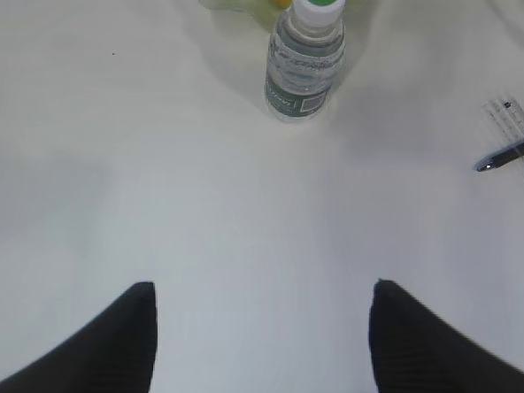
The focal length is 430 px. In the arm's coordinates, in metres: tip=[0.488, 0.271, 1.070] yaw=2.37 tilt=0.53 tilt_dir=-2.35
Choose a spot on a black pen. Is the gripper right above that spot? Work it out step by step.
Black pen: pixel (520, 150)
Spot straight below the gripper: (256, 283)
Offset right in the picture ≈ 0.257 m
Offset up in the picture ≈ 0.132 m
Picture right, in the arm's axes = (cos(yaw), sin(yaw)) = (cos(2.37), sin(2.37)) = (-0.717, 0.697)
Picture up, in the arm's axes = (-sin(yaw), cos(yaw)) = (-0.697, -0.717)
Move = offset right × picture right + offset up × picture up = 0.257 × (-0.717, 0.697) + 0.132 × (-0.697, -0.717) = (-0.276, 0.084) m
New position = tip + move = (0.488, 0.271) + (-0.276, 0.084) = (0.212, 0.355) m
Distance to move = √((-0.276)² + 0.084²) = 0.288 m
Lined up (within 0.02 m)? 0.288 ≥ 0.02, so no
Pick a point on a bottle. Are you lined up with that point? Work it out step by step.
Bottle: pixel (305, 50)
Spot straight below the gripper: (256, 283)
Offset right in the picture ≈ 0.032 m
Offset up in the picture ≈ 0.165 m
Picture right, in the arm's axes = (cos(yaw), sin(yaw)) = (cos(2.37), sin(2.37)) = (-0.717, 0.697)
Picture up, in the arm's axes = (-sin(yaw), cos(yaw)) = (-0.697, -0.717)
Move = offset right × picture right + offset up × picture up = 0.032 × (-0.717, 0.697) + 0.165 × (-0.697, -0.717) = (-0.138, -0.096) m
New position = tip + move = (0.488, 0.271) + (-0.138, -0.096) = (0.350, 0.175) m
Distance to move = √((-0.138)² + (-0.096)²) = 0.168 m
Lined up (within 0.02 m)? 0.168 ≥ 0.02, so no
